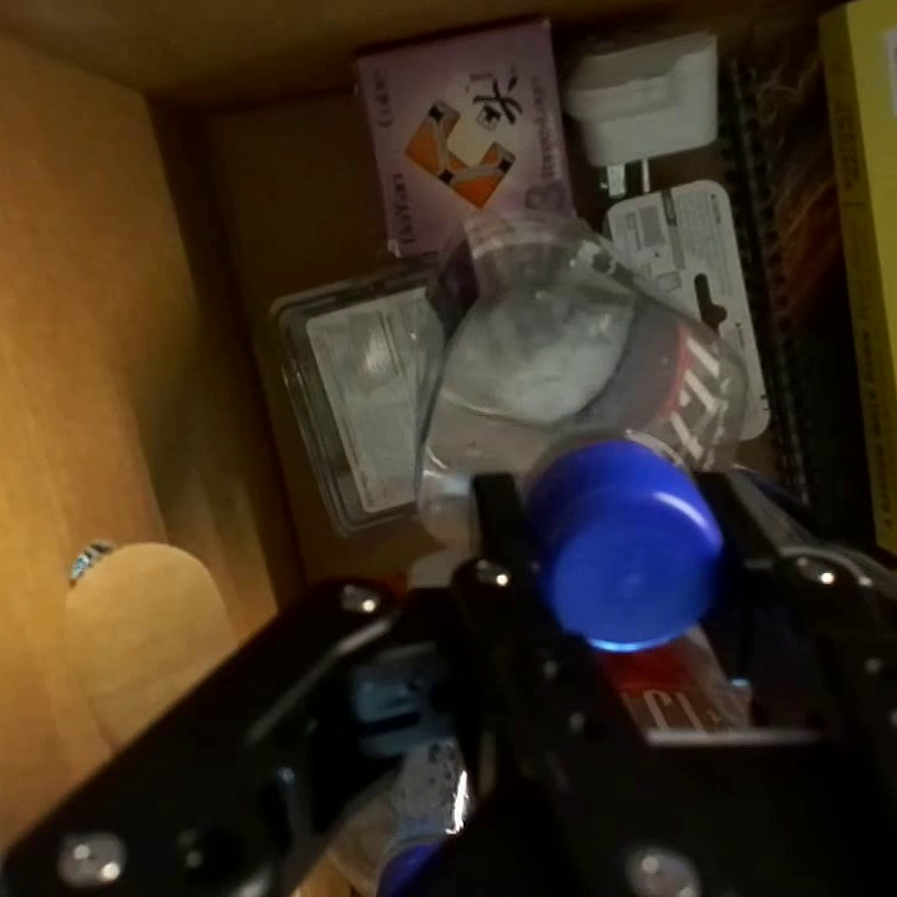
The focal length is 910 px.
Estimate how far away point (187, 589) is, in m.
0.184
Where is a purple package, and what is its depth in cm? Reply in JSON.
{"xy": [461, 91], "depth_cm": 27.3}
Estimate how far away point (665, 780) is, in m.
0.079
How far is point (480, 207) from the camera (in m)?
0.282
